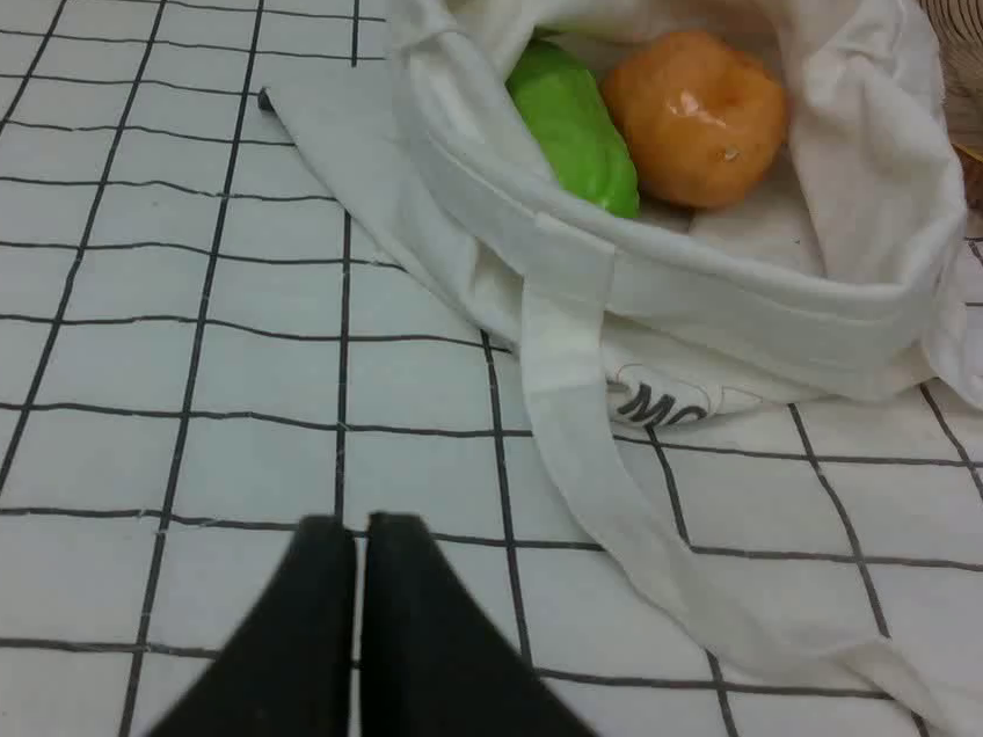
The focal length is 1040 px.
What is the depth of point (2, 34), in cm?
48.7
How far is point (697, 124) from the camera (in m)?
0.358
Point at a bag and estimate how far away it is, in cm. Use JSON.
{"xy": [777, 304], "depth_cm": 28.6}
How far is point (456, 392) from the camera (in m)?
0.336
